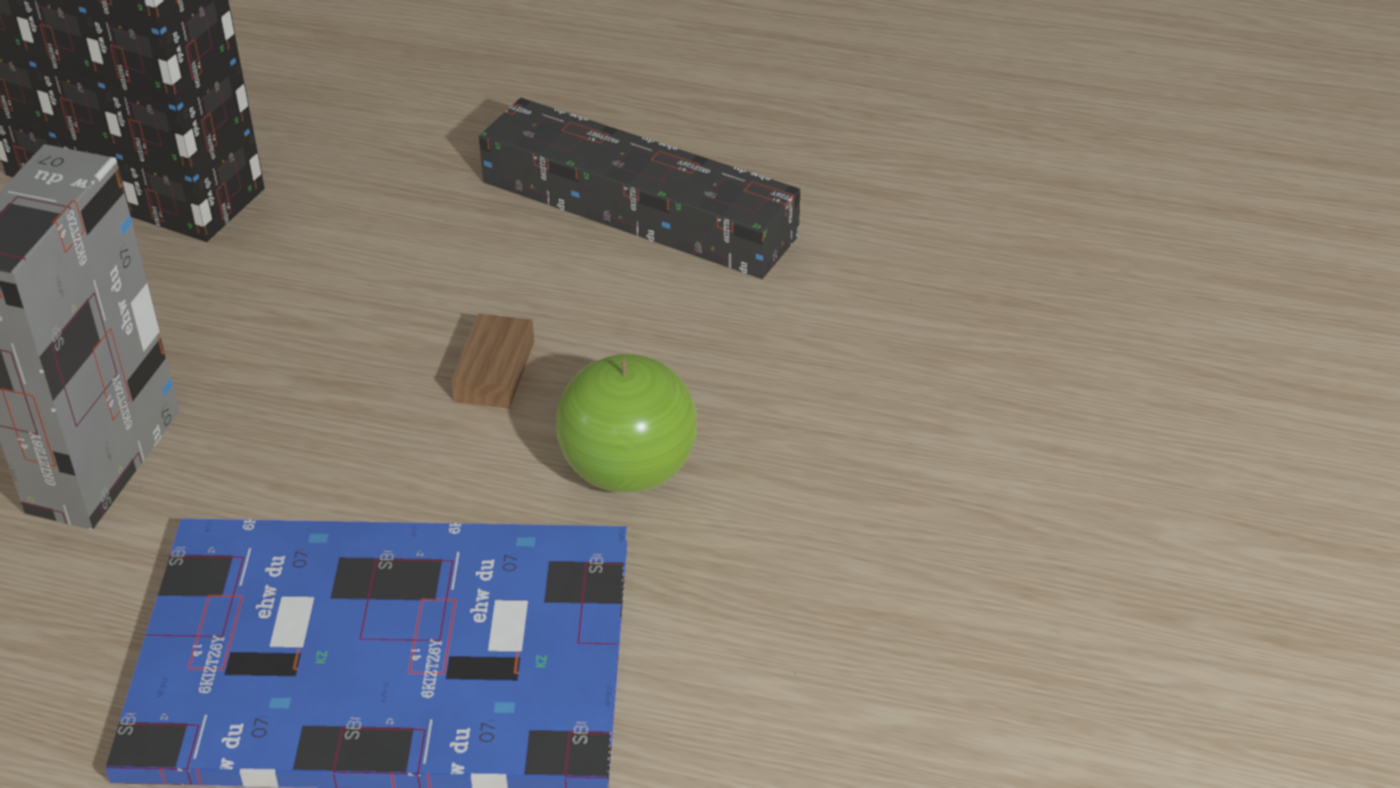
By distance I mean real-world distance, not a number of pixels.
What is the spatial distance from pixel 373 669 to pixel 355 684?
0.01 meters

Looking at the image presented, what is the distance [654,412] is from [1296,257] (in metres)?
0.43

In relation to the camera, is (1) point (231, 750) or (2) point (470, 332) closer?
(1) point (231, 750)

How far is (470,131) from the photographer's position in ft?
4.24

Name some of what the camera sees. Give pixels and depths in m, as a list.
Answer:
- box (76, 339): 0.981 m

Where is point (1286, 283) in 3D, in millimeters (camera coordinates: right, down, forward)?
(343, -65, 1173)

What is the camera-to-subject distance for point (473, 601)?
0.98 m

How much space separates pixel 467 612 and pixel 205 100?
14.82 inches

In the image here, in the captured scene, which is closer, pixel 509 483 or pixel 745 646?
pixel 745 646

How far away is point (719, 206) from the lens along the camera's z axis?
3.838 feet

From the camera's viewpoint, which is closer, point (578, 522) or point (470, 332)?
point (578, 522)

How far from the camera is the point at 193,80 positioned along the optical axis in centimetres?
114.7

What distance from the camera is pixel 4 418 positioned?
99.3 cm

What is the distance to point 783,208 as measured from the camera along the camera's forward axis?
116.9 centimetres

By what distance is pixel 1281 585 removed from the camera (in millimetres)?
1000

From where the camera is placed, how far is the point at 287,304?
1.17 meters

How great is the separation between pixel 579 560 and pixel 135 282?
26.9 cm

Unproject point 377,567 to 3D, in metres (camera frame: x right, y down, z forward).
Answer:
(-0.161, 0.086, 0.998)
